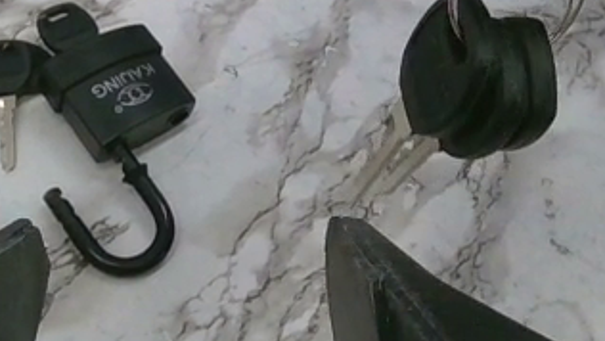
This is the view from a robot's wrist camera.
- Scanning the picture left to right like English text, which would you reach first, the key at (6, 64) or the black padlock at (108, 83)?
Options: the key | the black padlock
- the key
- For someone standing across from the camera and looking straight back at it, is the key at (6, 64) to the left or right of the black padlock?
Options: left | right
- right
